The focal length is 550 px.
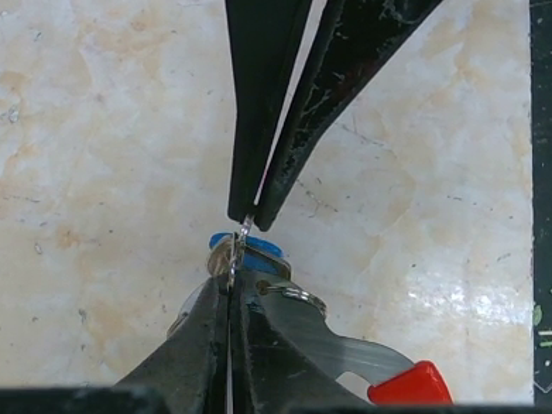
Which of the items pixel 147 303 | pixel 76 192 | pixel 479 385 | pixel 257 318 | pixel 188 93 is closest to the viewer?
pixel 257 318

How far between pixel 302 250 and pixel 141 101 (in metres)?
0.12

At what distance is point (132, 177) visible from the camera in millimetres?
271

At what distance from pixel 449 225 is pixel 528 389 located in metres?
0.07

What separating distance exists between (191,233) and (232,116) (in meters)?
0.07

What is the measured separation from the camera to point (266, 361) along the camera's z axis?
0.296 feet

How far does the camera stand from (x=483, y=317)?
8.94 inches

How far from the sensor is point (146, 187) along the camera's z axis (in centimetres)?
26.7

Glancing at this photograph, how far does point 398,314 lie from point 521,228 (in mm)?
66

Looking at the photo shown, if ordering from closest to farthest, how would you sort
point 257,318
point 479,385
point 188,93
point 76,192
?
point 257,318, point 479,385, point 76,192, point 188,93

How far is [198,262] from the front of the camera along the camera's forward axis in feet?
0.81

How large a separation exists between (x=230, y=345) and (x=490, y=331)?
0.516ft

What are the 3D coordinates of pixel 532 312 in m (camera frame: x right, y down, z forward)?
(0.102, 0.042, 0.226)

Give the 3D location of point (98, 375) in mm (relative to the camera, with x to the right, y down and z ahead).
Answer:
(-76, 72, 227)

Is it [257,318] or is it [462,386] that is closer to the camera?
[257,318]

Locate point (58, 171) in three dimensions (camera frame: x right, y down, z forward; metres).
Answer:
(-0.112, -0.018, 0.276)

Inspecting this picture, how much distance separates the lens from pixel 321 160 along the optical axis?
0.27 m

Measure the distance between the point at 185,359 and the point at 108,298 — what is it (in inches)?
6.47

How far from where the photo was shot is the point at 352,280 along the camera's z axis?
0.24 m

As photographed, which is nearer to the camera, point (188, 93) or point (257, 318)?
point (257, 318)

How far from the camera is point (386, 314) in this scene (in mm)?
231

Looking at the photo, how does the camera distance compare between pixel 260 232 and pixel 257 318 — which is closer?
pixel 257 318

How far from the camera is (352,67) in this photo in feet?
0.37
